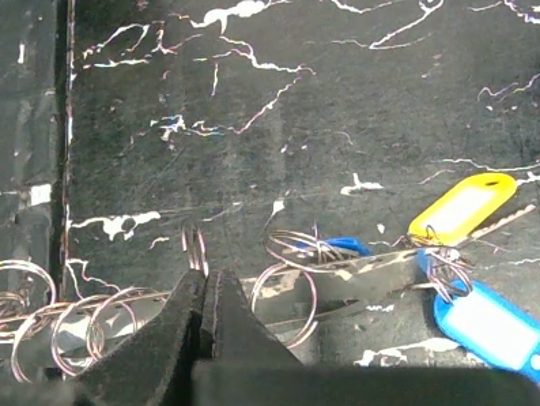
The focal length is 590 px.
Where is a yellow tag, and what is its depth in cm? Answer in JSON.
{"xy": [464, 206], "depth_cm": 22.0}
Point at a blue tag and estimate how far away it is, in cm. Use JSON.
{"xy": [493, 331], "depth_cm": 20.5}
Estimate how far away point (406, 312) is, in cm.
22.5
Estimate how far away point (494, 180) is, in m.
0.223
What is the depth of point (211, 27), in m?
0.277
